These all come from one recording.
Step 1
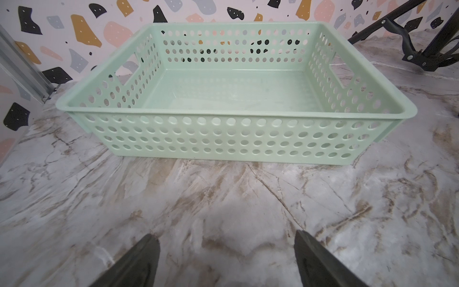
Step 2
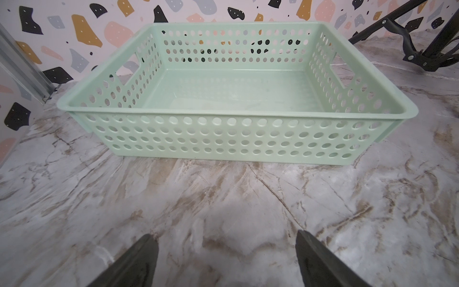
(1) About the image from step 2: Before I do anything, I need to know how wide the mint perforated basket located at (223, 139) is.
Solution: 332 mm
